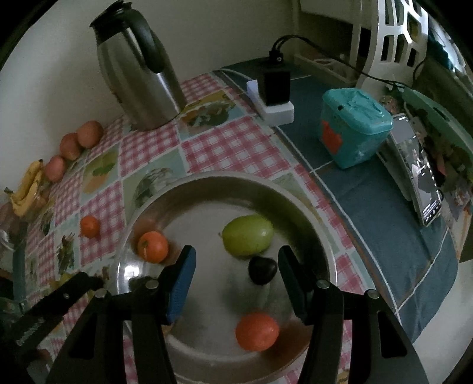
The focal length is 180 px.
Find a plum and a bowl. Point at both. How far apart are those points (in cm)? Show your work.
Plum: at (262, 270), depth ≈ 15.7 cm
Bowl: at (207, 180), depth ≈ 20.0 cm
Difference across the image ≈ 10.4 cm
Depth difference = 20.0 - 15.7 = 4.3 cm
Straight-line distance = √(difference across the image² + depth difference²) = √(10.4² + 4.3²) = 11.3 cm
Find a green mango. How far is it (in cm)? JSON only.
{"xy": [247, 234], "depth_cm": 16.2}
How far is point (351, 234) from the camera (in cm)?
17.5
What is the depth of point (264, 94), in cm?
22.7
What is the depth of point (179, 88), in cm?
29.7
